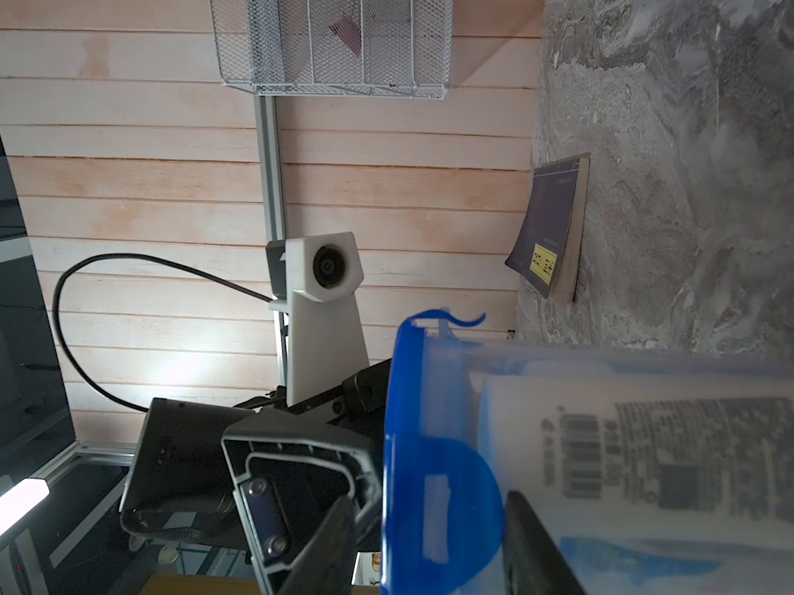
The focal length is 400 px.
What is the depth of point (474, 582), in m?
0.091
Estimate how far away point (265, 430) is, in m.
0.156
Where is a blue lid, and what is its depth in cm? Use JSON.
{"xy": [421, 573], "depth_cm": 9.0}
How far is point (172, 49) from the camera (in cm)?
63.4
